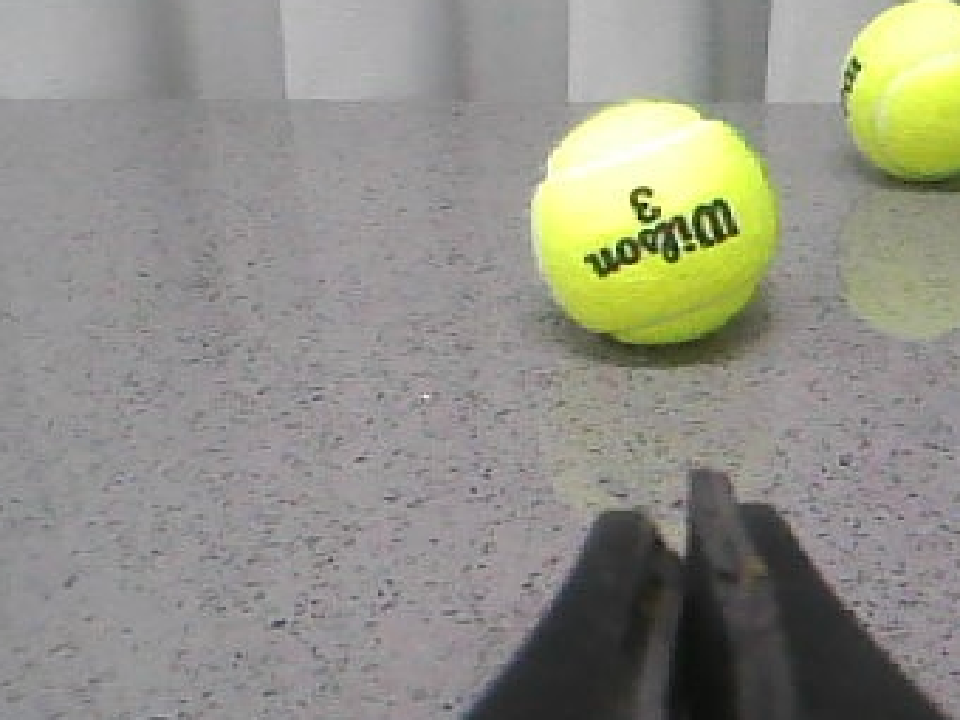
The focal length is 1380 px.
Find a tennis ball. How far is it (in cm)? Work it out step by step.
Position in the image: (656, 204)
Edges: (532, 223), (777, 223)
Size in pixels = 777 - 532 = 245 px
Real size ≈ 7.0 cm
Distance from the camera = focal length * real size / size in pixels = 1380 * 7.0 / 245 = 39.4 cm
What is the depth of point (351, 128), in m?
0.644
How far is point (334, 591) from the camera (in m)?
0.294
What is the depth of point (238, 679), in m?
0.267
